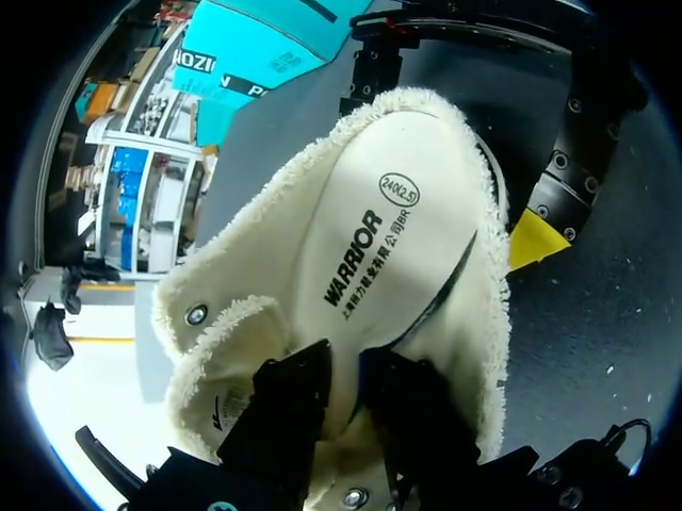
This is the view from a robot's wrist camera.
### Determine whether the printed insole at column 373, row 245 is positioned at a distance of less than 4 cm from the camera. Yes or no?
No.

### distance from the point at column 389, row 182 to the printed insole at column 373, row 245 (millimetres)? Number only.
25

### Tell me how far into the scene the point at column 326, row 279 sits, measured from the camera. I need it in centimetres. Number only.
10.2

